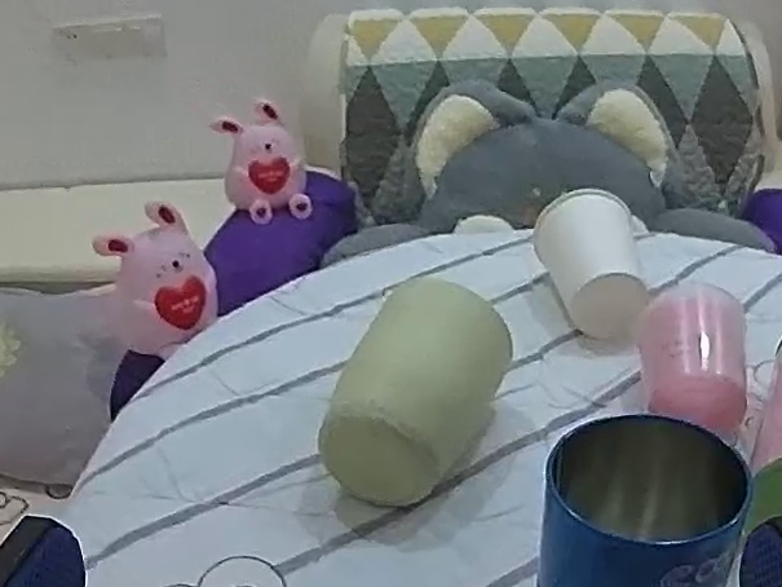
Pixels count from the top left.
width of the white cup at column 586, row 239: 0.058 meters
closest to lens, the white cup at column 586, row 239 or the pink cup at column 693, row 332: the pink cup
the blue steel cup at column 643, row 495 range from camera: 0.251 meters
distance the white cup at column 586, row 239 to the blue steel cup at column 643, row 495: 0.271 meters
